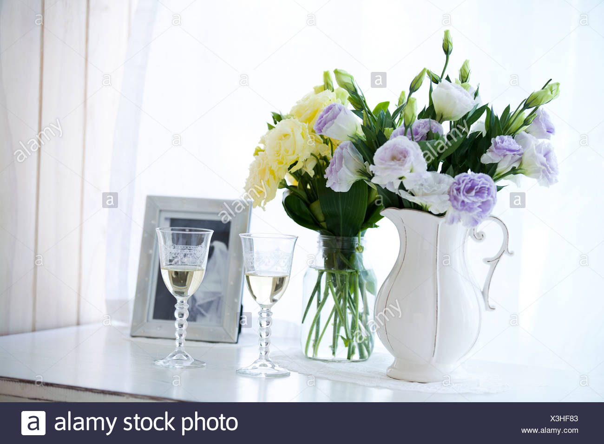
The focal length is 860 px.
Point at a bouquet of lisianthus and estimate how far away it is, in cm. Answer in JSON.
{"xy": [388, 176], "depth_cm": 97.0}
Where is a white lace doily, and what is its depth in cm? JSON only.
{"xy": [379, 376], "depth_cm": 109.1}
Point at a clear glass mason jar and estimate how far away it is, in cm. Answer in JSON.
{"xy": [338, 302], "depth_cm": 114.5}
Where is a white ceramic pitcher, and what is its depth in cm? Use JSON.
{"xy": [432, 297], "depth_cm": 104.4}
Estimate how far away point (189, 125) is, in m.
1.43
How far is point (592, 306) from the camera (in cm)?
123.8
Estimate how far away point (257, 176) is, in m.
1.11
